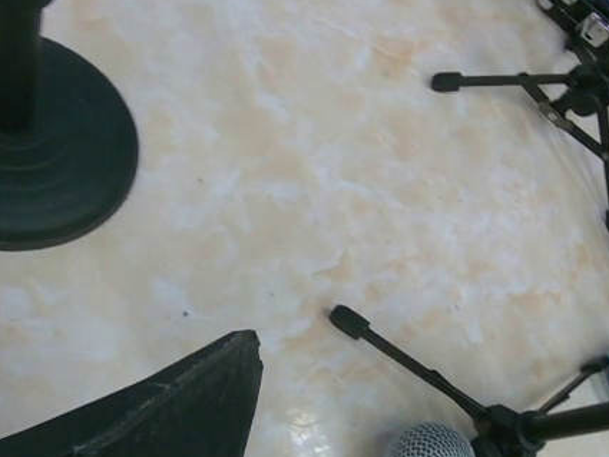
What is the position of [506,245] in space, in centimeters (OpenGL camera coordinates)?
(14.5, -1.2, -42.8)

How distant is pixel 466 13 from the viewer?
50.9 centimetres

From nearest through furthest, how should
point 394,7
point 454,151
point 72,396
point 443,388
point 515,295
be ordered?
point 72,396
point 443,388
point 515,295
point 454,151
point 394,7

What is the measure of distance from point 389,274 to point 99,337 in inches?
6.45

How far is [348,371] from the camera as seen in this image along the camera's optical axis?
13.54 inches

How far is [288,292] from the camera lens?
35.0cm

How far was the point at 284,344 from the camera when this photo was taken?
33.6cm

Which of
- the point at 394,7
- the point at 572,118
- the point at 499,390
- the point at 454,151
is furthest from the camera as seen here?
the point at 572,118

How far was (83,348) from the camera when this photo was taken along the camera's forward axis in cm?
30.1

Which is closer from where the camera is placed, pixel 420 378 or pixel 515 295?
pixel 420 378

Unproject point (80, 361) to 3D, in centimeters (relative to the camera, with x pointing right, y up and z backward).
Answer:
(-9.7, -6.0, -29.8)

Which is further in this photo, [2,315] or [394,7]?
[394,7]

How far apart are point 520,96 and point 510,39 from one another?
5.9 cm

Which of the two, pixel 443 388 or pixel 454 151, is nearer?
pixel 443 388

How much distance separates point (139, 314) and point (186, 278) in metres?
0.03

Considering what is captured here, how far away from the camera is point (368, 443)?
13.05 inches

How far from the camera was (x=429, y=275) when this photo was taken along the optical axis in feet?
1.28

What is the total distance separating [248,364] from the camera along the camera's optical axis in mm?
148

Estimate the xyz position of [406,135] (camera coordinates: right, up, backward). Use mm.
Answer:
(71, 64, -430)

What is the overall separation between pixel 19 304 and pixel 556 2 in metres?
0.48

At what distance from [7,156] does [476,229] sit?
0.28m

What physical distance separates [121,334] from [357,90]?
0.22 metres

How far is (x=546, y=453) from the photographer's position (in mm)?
372
